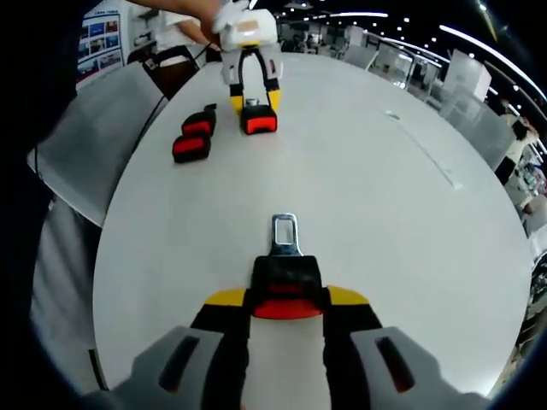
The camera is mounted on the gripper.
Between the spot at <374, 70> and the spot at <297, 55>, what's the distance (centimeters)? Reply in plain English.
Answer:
As the crow flies, the spot at <374, 70> to the spot at <297, 55> is 452.8cm.
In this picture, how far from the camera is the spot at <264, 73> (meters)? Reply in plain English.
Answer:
Measured from the camera, the spot at <264, 73> is 0.233m away.
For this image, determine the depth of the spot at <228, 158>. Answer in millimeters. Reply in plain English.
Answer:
The spot at <228, 158> sits 224mm from the camera.
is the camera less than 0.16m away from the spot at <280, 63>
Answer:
No
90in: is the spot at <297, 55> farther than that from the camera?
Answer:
No
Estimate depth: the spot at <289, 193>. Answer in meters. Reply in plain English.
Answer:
The camera sees the spot at <289, 193> at a depth of 0.192m.
